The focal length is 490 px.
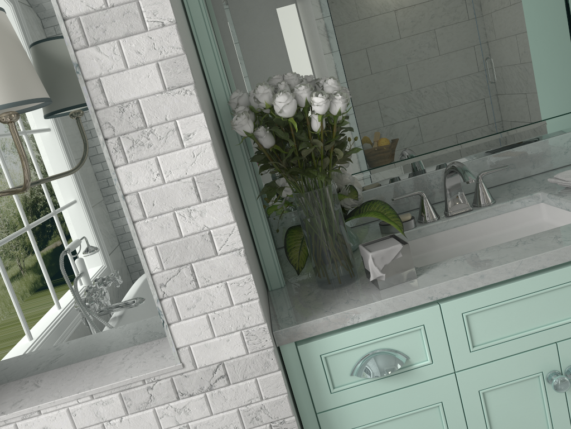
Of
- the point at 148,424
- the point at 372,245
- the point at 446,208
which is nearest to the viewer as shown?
the point at 148,424

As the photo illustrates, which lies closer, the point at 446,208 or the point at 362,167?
the point at 446,208

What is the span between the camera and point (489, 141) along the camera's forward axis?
200 centimetres

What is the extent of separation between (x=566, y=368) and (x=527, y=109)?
1046 millimetres

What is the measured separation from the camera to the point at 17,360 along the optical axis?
138cm

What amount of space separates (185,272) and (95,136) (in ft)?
1.44

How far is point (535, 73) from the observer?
198 centimetres

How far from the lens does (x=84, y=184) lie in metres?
1.31

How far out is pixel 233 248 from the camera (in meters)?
1.19

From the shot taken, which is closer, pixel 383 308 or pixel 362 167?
pixel 383 308

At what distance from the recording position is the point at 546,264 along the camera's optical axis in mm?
1336

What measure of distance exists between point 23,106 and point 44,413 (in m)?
0.75

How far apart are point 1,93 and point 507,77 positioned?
1.78 meters

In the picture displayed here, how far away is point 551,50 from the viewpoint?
1.97 m

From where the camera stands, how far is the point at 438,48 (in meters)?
1.93

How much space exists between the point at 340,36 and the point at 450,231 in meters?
0.84

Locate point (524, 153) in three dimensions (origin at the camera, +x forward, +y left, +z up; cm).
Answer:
(202, -98, 16)

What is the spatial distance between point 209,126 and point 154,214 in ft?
0.82

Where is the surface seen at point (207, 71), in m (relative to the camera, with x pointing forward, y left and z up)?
(1.46, 0.23, 0.36)

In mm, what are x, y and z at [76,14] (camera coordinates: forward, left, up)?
(1070, 453, 388)

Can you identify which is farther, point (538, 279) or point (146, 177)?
point (538, 279)

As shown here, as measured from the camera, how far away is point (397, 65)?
1.93 m

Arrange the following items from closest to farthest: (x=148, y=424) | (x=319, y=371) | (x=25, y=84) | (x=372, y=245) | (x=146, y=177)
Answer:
(x=25, y=84)
(x=146, y=177)
(x=148, y=424)
(x=319, y=371)
(x=372, y=245)
